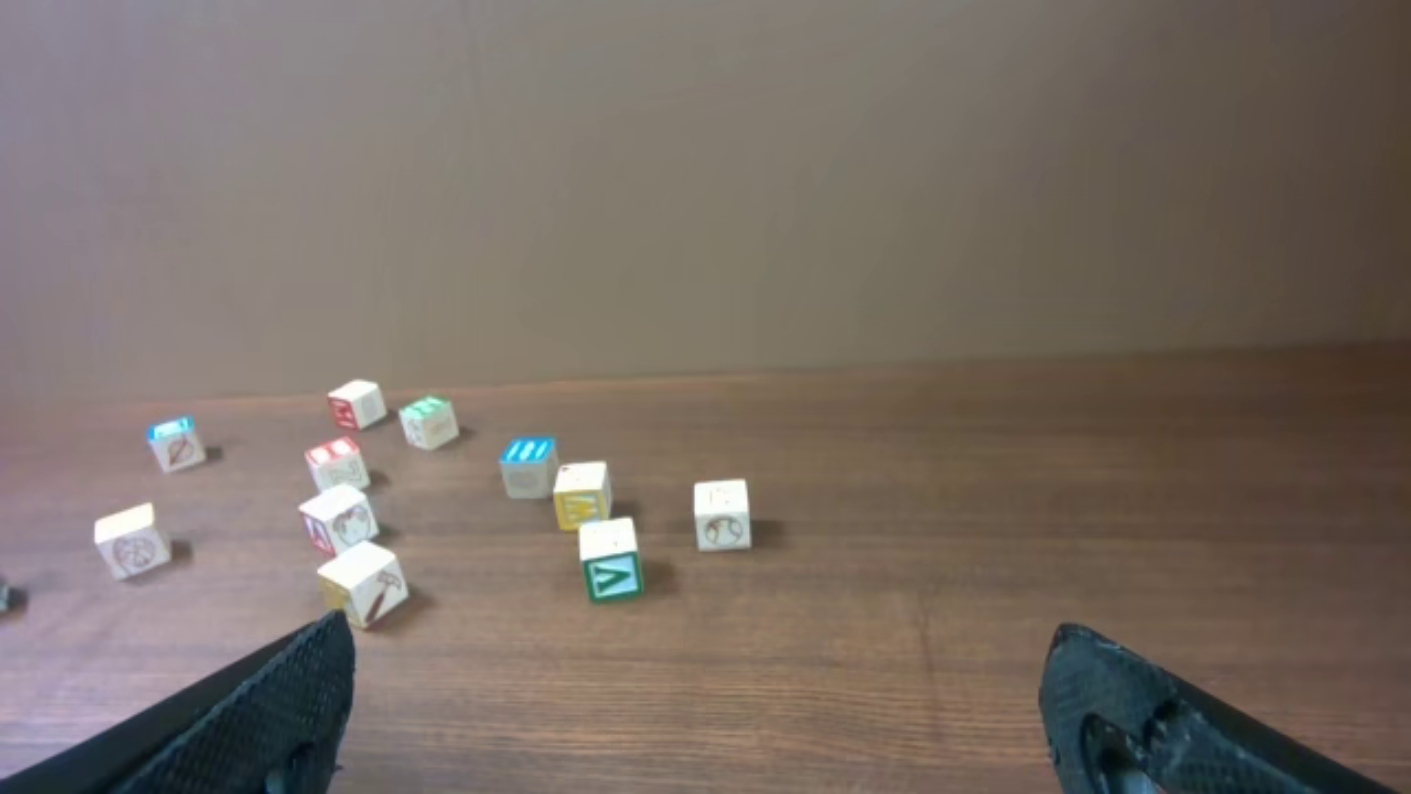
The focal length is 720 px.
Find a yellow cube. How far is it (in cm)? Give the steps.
Location: (580, 486)
Edge pixels: (554, 499), (609, 493)
Apparent size = sqrt((609 - 554)^2 + (499 - 493)^2) = 55 px
True size: about 3.4 cm
Depth = focal length * true size / apparent size = 720 * 3.4 / 55 = 44.5 cm
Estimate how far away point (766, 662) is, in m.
0.330
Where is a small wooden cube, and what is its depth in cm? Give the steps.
Location: (360, 576)
Edge pixels: (327, 606), (398, 565)
Apparent size = sqrt((398 - 327)^2 + (606 - 565)^2) = 82 px
True size: about 4.1 cm
Depth = focal length * true size / apparent size = 720 * 4.1 / 82 = 36.0 cm
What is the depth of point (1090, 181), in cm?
53.7
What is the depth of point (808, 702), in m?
0.307
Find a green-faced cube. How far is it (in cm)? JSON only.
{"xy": [428, 417], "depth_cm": 54.8}
